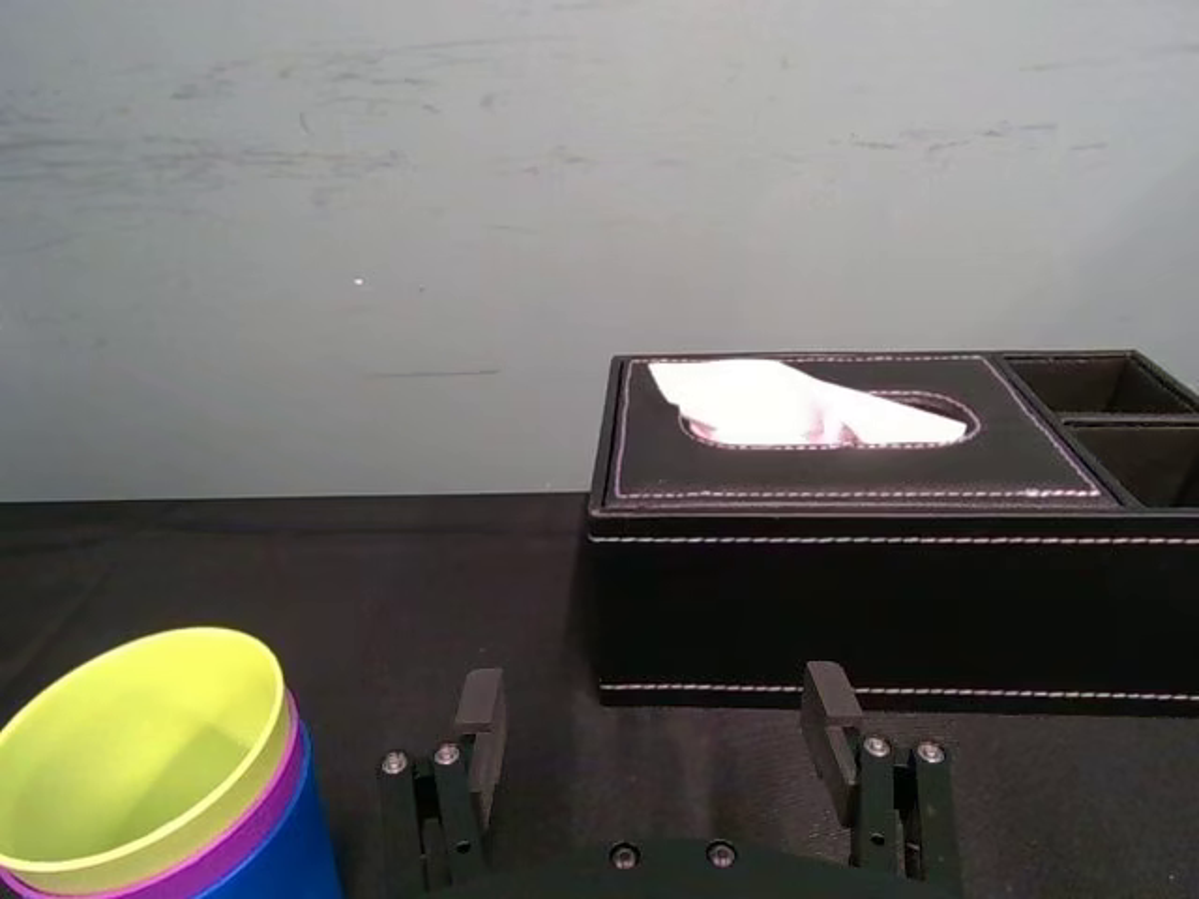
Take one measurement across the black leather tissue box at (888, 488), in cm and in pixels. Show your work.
True size ≈ 14.9 cm
Endpoints: (888, 354), (888, 707)
Apparent size = 707 − 354 = 353 px
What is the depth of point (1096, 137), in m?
0.532
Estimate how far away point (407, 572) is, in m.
0.369
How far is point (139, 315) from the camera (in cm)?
65.7
